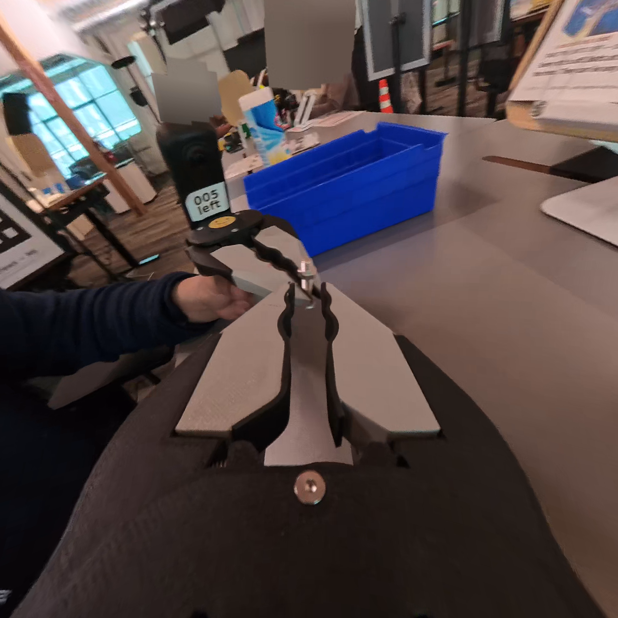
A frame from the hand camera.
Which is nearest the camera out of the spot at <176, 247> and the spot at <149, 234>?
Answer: the spot at <176, 247>
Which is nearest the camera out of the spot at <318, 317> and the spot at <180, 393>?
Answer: the spot at <180, 393>
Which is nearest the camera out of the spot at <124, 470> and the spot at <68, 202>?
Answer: the spot at <124, 470>
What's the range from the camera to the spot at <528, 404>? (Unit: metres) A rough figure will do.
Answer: about 0.18 m
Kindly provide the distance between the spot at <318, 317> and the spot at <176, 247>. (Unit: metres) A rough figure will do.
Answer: about 3.08 m
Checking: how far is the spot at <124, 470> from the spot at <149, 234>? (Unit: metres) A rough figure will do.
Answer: about 4.33 m
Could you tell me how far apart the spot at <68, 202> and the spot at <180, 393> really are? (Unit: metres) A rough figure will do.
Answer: about 2.48 m
